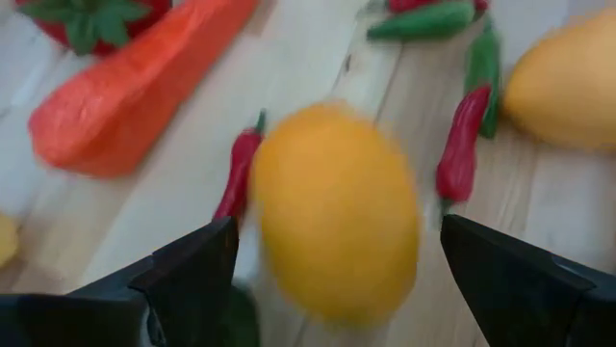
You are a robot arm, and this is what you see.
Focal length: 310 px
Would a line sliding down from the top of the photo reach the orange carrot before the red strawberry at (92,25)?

No

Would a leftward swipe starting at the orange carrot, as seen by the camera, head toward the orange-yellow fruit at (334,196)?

No

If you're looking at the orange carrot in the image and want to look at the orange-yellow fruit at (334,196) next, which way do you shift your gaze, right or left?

Right

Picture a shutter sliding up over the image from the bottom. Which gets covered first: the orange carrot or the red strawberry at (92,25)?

The orange carrot

